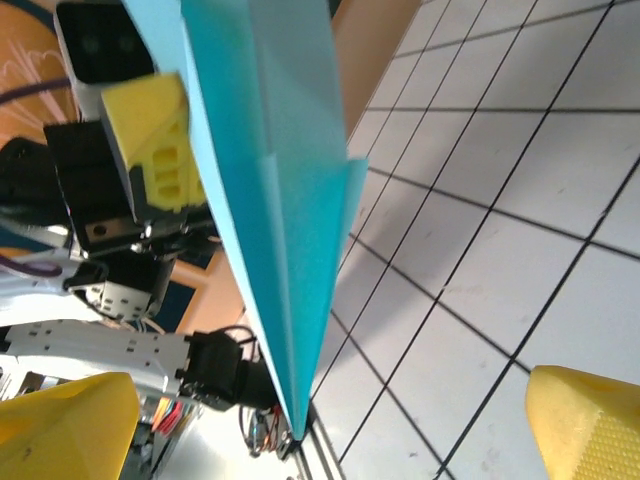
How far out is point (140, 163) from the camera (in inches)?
6.21

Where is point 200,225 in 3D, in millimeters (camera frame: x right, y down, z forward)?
(-66, -10, 219)

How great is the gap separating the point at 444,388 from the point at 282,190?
0.901 ft

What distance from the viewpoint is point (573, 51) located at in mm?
355

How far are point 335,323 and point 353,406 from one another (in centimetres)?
12.2

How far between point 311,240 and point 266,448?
1.601ft

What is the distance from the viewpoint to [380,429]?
379mm

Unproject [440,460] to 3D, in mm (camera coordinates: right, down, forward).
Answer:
(96, 171, 310)

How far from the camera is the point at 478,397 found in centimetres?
30.3

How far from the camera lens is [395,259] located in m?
0.47

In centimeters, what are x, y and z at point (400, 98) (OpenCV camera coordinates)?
(12.6, -22.8, 61.6)

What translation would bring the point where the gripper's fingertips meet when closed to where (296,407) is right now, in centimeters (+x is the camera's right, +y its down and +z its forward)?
(-1.0, 2.2, 4.4)

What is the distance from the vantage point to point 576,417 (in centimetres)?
7.4

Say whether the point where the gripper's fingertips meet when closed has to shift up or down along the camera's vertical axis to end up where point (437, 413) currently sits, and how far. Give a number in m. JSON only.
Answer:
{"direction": "down", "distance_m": 0.108}

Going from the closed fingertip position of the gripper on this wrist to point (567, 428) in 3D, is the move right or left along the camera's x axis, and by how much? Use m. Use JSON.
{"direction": "right", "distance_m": 0.047}

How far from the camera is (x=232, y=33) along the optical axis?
0.395 feet

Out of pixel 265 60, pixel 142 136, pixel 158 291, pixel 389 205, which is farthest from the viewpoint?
pixel 389 205

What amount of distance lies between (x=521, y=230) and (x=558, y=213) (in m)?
0.03

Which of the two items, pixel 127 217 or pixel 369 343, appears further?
pixel 369 343

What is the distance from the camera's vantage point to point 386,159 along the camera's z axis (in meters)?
0.58

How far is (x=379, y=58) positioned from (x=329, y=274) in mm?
725

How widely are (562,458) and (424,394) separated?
288mm

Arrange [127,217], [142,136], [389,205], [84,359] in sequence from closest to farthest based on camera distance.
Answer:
[142,136]
[127,217]
[84,359]
[389,205]

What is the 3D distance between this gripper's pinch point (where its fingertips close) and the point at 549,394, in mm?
48

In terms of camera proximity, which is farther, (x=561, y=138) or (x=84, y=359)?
(x=84, y=359)

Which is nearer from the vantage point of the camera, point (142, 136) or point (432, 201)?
point (142, 136)

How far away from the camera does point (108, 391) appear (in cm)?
8.3
